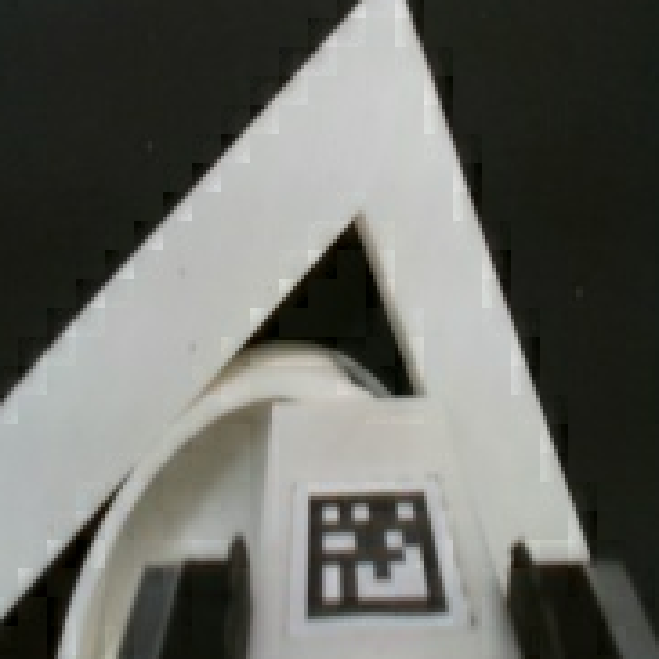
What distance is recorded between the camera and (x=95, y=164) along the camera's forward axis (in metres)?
0.14

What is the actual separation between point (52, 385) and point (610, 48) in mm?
143

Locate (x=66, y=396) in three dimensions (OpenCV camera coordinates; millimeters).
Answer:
(-53, 8, 118)

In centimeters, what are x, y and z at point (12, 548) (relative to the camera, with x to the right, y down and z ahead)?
(-6.4, 2.5, 11.9)

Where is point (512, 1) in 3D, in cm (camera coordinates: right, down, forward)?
(4.8, -4.8, 14.7)

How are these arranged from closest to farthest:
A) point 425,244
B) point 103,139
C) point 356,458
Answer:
point 356,458 < point 425,244 < point 103,139

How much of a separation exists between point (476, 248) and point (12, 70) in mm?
112

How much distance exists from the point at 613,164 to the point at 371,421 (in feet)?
0.29

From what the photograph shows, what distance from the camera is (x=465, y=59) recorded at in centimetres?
14.8

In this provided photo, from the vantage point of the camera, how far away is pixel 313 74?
0.12m

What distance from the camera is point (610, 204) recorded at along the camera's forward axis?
0.505 ft

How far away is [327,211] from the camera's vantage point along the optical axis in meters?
0.12

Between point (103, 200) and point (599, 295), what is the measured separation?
13.1cm

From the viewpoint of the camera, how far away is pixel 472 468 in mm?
127

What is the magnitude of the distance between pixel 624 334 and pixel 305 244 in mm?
95

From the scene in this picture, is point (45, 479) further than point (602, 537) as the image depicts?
No

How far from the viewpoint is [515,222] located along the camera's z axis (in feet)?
0.50

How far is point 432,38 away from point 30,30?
0.324 ft

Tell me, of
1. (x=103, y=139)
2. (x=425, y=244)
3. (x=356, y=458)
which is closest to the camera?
(x=356, y=458)

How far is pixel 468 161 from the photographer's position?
15.0cm

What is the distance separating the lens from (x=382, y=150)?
0.391 ft

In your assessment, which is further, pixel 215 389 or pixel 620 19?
pixel 620 19
